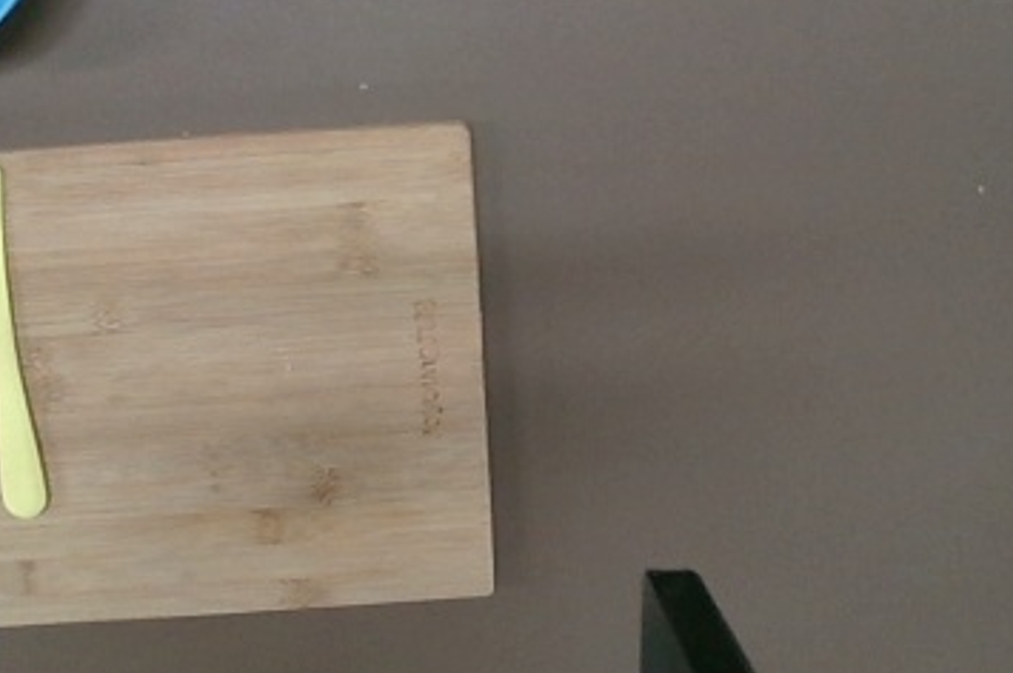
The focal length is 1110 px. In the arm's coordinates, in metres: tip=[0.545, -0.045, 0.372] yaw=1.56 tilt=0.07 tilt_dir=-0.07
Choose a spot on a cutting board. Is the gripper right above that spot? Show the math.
Cutting board: pixel (215, 369)
Going straight down, the gripper lands at: (370, 189)
Gap right in the image: about -0.077 m
Gap up in the image: about -0.086 m
Image right, in the arm's axes = (cos(yaw), sin(yaw)) = (cos(1.56), sin(1.56)) = (0.011, 1.000)
Image up, in the arm's axes = (-sin(yaw), cos(yaw)) = (-1.000, 0.011)
Move = gap right * image right + gap up * image up = -0.077 * (0.011, 1.000) + (-0.086) * (-1.000, 0.011) = (0.085, -0.078) m
Goal = tip + move = (0.545, -0.045) + (0.085, -0.078) = (0.630, -0.123) m
Length of the move = sqrt(0.085^2 + (-0.078)^2) = 0.115 m
Lined up (within 0.02 m)? 0.115 >= 0.02, so no
